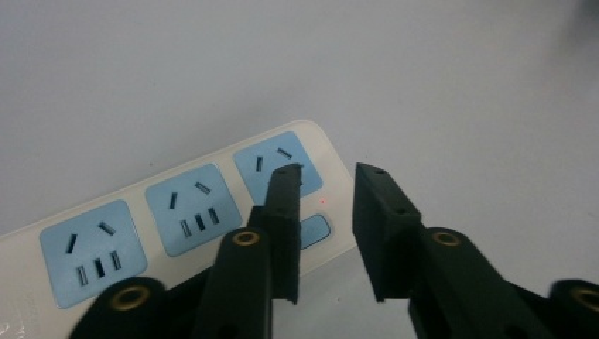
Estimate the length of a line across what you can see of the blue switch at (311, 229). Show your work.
Physical size: about 1.1 cm
Opposite edges: (305, 219), (317, 240)
Apparent size = sqrt((317 - 305)^2 + (240 - 219)^2) = 24 px
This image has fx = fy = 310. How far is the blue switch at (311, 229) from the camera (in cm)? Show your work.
Depth = focal length * physical size / apparent size = 310 * 1.1 / 24 = 14.2 cm
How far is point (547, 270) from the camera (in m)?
0.182
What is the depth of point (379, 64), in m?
0.224
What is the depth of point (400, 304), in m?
0.164
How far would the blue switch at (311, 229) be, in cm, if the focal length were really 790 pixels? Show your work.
Depth = focal length * physical size / apparent size = 790 * 1.1 / 24 = 36.2 cm
